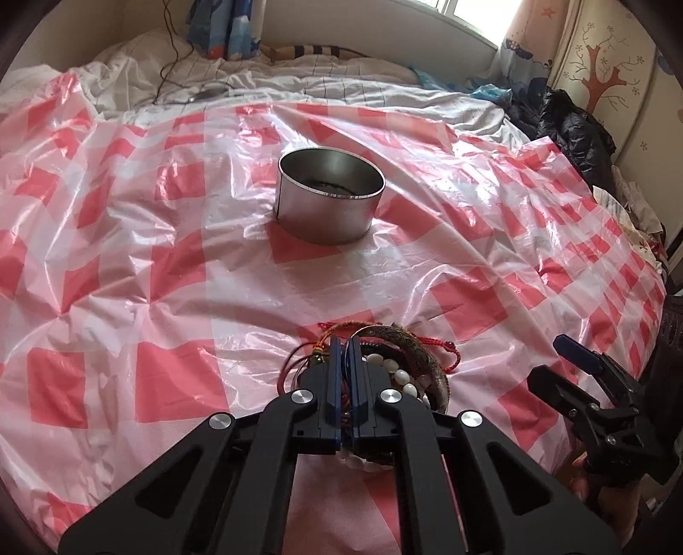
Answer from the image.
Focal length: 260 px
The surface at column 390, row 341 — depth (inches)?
5.7
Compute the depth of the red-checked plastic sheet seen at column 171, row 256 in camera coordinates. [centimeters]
18.8
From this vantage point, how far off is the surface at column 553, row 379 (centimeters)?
10.2
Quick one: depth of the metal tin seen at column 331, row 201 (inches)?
7.7
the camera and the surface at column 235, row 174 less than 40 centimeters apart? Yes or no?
yes
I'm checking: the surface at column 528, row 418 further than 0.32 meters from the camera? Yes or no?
no
